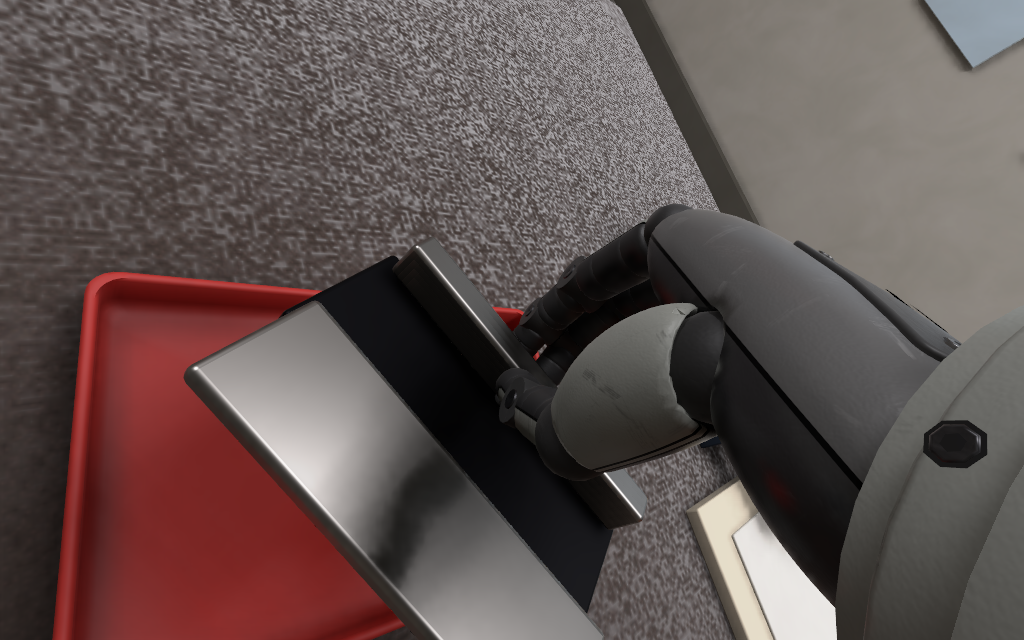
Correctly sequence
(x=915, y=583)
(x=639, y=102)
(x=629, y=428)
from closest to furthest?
1. (x=915, y=583)
2. (x=629, y=428)
3. (x=639, y=102)

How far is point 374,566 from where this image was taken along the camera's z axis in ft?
0.320

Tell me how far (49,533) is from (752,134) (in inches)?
144.94

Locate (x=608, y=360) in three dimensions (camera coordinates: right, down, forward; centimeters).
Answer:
(1.7, 0.7, 8.3)

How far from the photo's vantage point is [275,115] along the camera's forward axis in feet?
0.926

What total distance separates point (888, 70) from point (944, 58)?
0.753 feet

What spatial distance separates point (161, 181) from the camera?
0.226m

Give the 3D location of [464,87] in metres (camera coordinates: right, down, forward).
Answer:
(-0.042, -0.207, 0.421)

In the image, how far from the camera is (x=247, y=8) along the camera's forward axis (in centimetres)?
30.2

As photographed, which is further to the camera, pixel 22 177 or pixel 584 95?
pixel 584 95

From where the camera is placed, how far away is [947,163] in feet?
8.034

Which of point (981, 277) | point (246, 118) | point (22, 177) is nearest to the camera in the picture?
point (22, 177)

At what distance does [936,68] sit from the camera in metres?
2.462

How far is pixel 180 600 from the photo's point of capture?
0.168m

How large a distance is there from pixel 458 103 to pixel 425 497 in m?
0.371

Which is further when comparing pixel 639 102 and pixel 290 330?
pixel 639 102

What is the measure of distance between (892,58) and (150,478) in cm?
360.1

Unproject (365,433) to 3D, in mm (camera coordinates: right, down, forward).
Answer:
(-34, 26, 110)

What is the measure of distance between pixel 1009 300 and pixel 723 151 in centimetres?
173.3

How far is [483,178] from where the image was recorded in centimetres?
38.4

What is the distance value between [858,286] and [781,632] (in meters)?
0.415

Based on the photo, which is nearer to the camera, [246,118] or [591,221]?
[246,118]

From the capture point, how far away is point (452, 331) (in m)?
0.158
